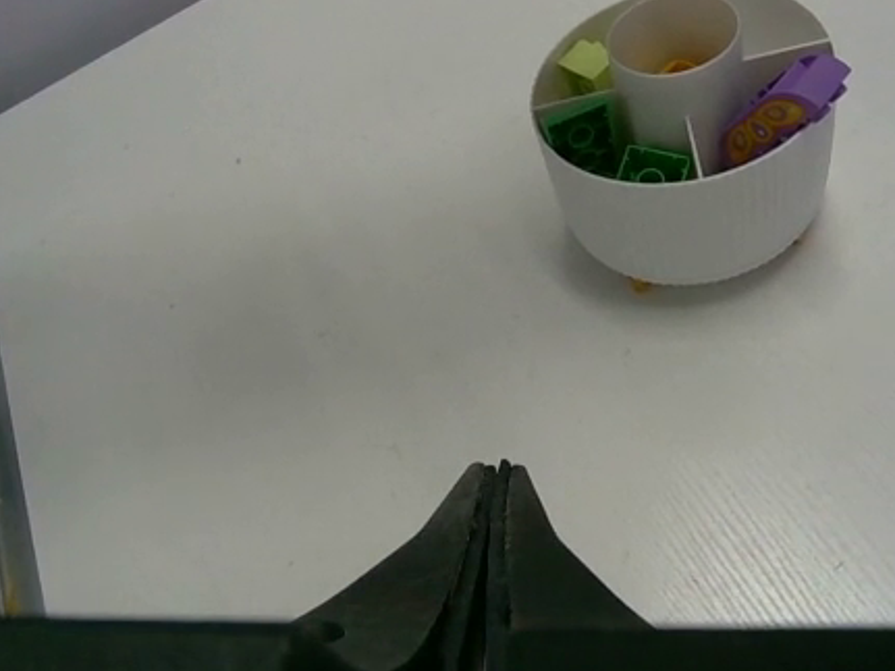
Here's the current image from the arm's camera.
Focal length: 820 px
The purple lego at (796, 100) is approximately 2.3 centimetres in width.
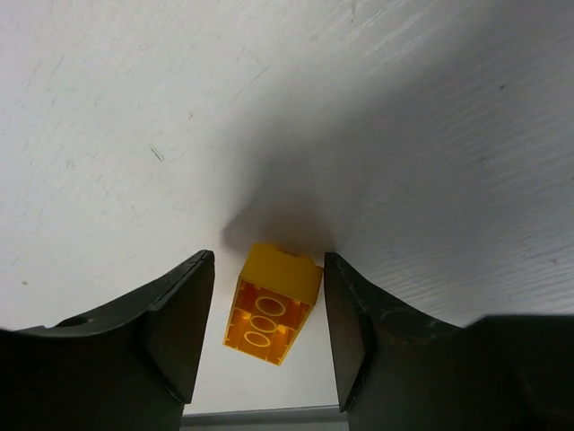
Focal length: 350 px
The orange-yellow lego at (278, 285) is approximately 3.1 centimetres in width.
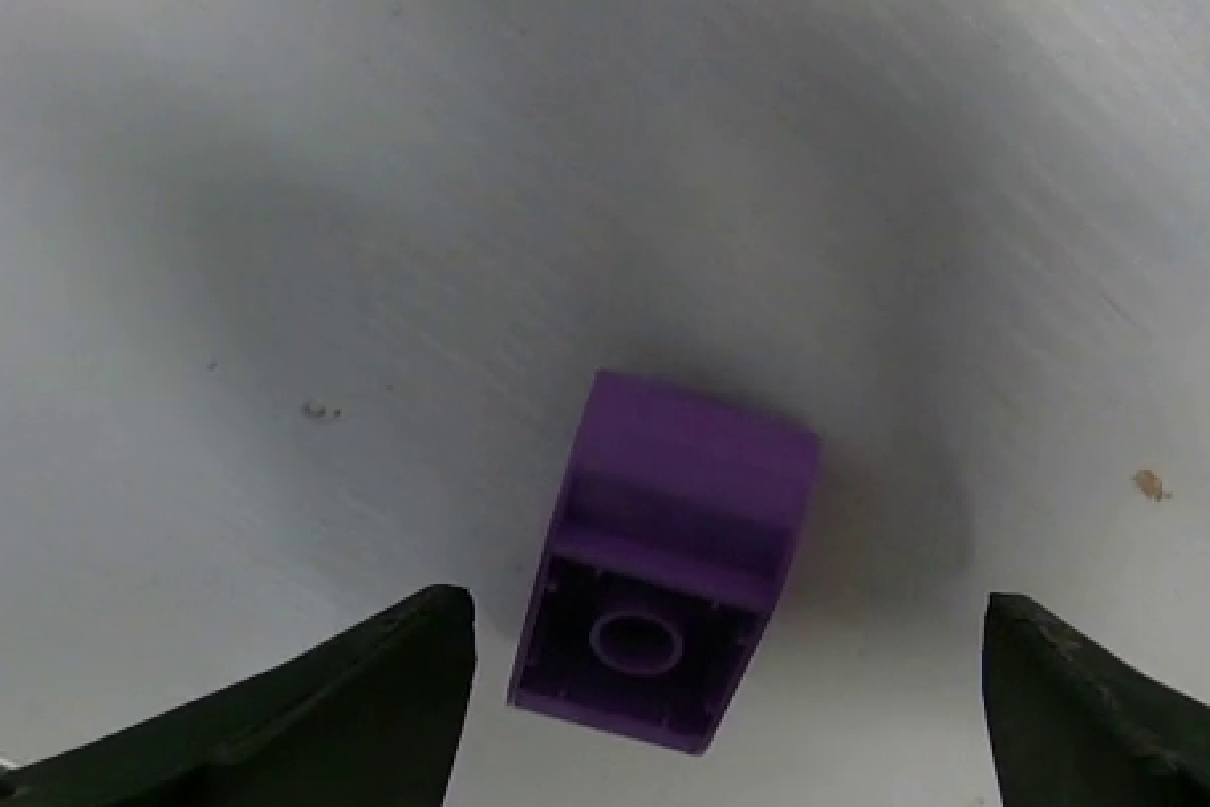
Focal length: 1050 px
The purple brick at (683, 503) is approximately 3.1 centimetres in width.
